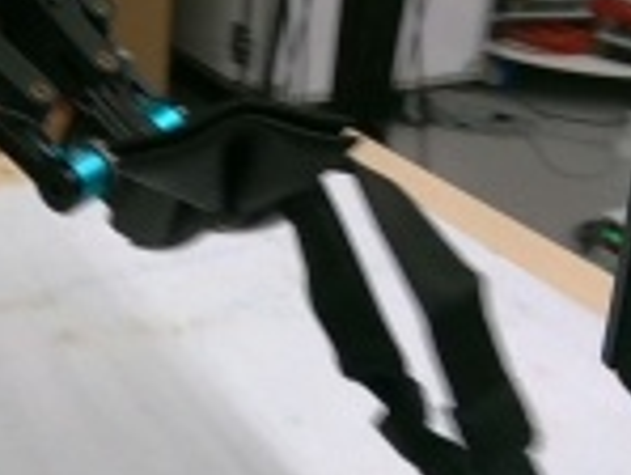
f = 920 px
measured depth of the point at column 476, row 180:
2.345 m
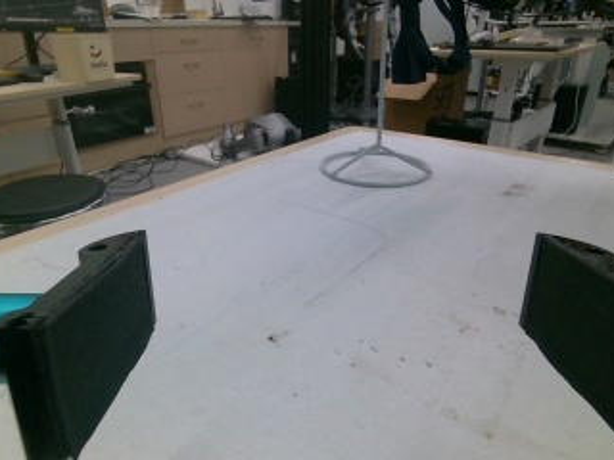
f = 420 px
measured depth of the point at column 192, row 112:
2.975 m
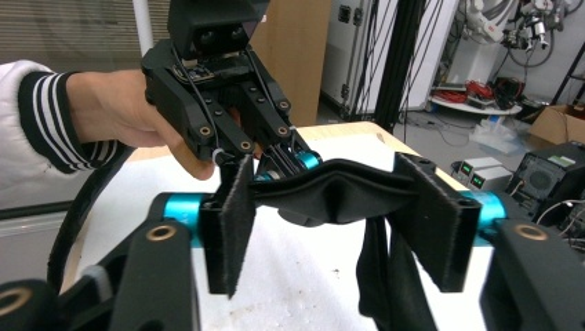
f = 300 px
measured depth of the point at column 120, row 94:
0.201 m
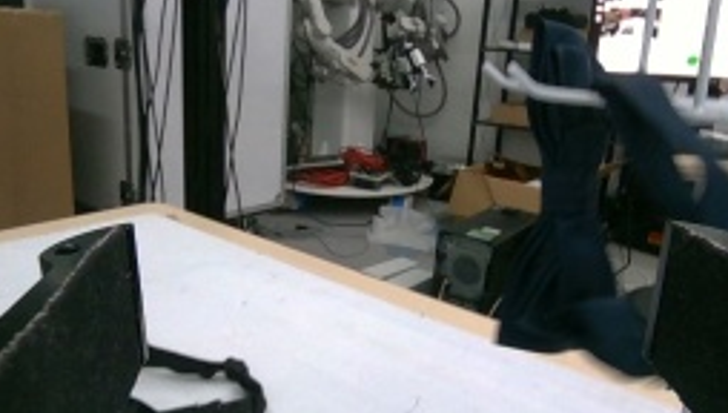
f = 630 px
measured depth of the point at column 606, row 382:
0.436 m
